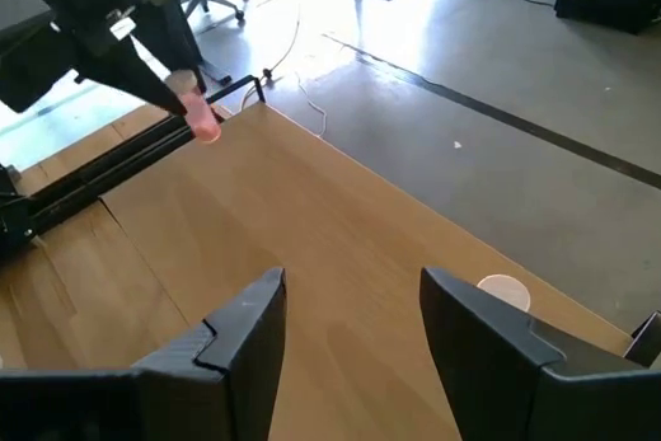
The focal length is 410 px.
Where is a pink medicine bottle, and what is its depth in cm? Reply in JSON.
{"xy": [181, 80], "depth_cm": 35.4}
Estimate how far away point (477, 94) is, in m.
2.013
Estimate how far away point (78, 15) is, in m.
0.288
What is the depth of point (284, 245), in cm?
33.4
